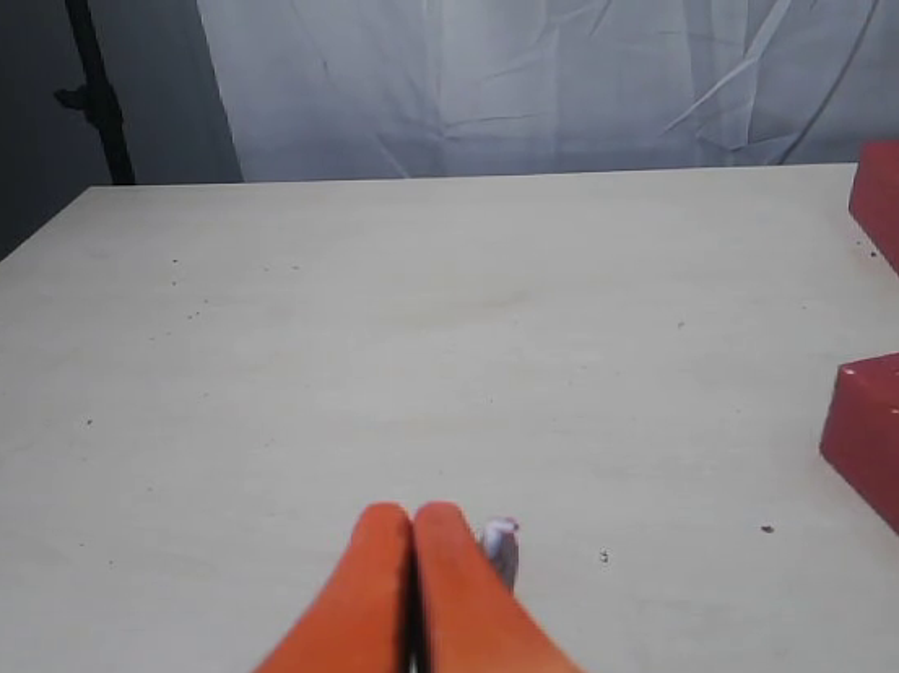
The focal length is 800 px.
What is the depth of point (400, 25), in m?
0.667
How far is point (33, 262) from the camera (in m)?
0.598
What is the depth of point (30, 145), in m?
0.798
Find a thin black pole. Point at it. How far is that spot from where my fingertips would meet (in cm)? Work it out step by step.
Where the fingertips would meet: at (412, 566), depth: about 12.0 cm
Thin black pole: at (98, 90), depth: about 71.3 cm
Forward = object depth - fingertip depth = 71.3 - 12.0 = 59.3 cm
Right of the fingertips: about -26.9 cm
Down from the fingertips: about -26.4 cm
Total distance = sqrt(forward^2 + right^2 + down^2) = sqrt(59.3^2 + (-26.9)^2 + (-26.4)^2) = 70.3 cm
